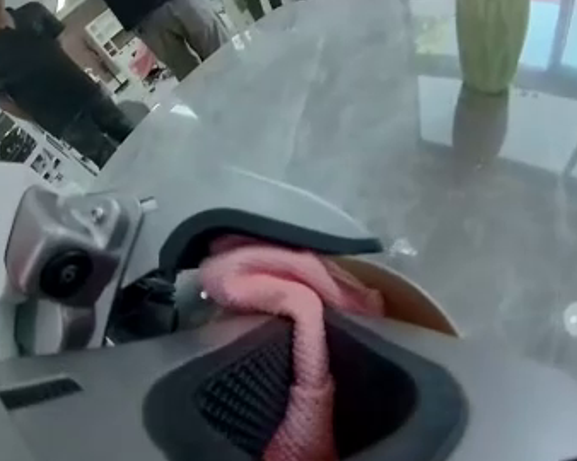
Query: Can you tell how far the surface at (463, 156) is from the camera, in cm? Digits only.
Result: 16.4
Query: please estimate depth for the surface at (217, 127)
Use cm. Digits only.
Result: 32.5
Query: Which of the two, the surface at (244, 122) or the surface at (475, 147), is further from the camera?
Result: surface at (244, 122)
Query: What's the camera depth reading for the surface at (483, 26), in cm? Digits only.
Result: 11.8
